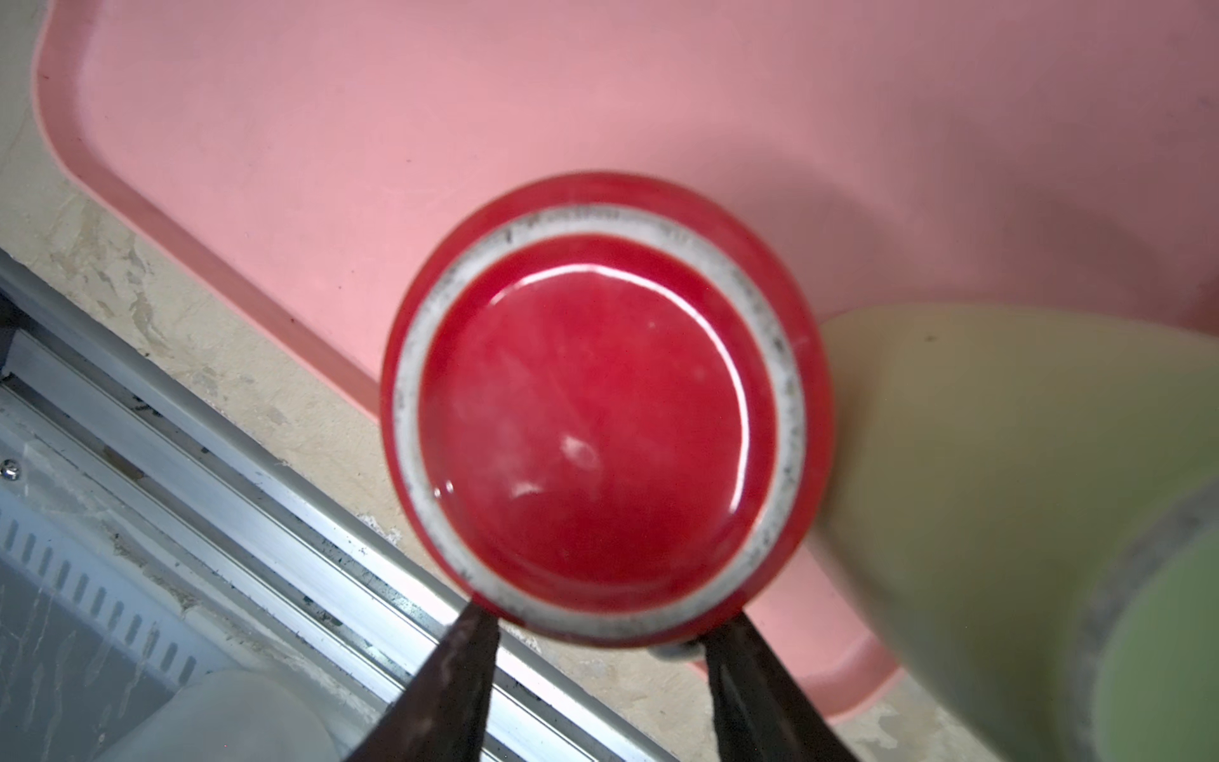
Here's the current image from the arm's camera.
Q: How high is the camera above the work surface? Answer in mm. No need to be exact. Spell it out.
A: One hundred sixty-two millimetres.
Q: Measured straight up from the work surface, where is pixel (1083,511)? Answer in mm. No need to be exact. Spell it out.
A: One hundred six millimetres.
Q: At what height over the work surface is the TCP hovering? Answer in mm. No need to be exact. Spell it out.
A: Seventy-five millimetres.
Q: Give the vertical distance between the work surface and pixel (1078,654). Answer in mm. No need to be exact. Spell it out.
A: One hundred eleven millimetres.
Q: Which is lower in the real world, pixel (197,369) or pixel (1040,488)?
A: Pixel (197,369).
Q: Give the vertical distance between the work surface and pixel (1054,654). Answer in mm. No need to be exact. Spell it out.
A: One hundred nine millimetres.
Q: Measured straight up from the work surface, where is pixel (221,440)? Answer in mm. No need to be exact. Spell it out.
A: Zero millimetres.
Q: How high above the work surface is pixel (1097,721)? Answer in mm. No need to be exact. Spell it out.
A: One hundred eleven millimetres.
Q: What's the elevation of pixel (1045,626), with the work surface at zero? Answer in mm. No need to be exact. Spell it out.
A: One hundred eight millimetres.
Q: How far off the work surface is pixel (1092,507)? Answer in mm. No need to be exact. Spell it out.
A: One hundred six millimetres.
